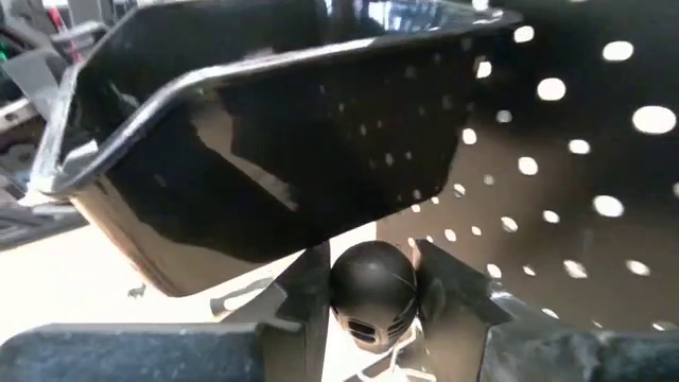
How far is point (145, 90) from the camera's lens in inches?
5.48

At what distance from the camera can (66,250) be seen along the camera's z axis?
439 millimetres

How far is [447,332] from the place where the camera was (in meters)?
0.075

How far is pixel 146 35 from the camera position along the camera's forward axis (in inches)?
5.22

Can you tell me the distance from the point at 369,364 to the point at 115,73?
0.908 ft

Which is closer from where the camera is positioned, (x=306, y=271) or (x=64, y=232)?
(x=306, y=271)

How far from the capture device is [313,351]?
6.5 centimetres

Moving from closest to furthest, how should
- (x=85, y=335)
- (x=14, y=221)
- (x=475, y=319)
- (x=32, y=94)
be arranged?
1. (x=85, y=335)
2. (x=475, y=319)
3. (x=32, y=94)
4. (x=14, y=221)

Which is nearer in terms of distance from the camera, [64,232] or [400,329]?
[400,329]

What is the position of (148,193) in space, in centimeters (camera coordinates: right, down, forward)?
(-4.4, 0.0, 7.8)

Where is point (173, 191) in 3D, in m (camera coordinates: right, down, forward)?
(-0.040, 0.000, 0.081)

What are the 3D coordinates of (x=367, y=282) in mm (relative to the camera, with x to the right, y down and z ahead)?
(7, 23, 86)

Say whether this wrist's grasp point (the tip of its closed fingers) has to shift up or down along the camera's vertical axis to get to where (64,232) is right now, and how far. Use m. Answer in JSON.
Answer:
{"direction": "down", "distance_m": 0.038}

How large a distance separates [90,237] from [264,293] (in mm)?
509

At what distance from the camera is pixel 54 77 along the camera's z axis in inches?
7.91

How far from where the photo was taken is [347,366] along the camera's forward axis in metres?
0.295

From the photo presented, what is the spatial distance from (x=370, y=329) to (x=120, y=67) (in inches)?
5.23

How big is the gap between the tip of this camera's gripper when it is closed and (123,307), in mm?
367

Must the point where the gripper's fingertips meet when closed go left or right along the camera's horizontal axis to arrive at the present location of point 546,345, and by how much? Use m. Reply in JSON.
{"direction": "right", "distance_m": 0.017}

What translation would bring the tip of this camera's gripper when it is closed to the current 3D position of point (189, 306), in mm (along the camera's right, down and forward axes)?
(-171, 102, 248)

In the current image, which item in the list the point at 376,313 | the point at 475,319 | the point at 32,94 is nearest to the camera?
the point at 475,319

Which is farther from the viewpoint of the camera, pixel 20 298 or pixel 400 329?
pixel 20 298

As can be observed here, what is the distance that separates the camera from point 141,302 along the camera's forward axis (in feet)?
1.197

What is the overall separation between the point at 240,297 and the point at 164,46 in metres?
0.284

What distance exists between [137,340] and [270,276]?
363 mm

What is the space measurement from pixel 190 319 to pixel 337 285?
31.8 cm

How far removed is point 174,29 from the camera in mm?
136
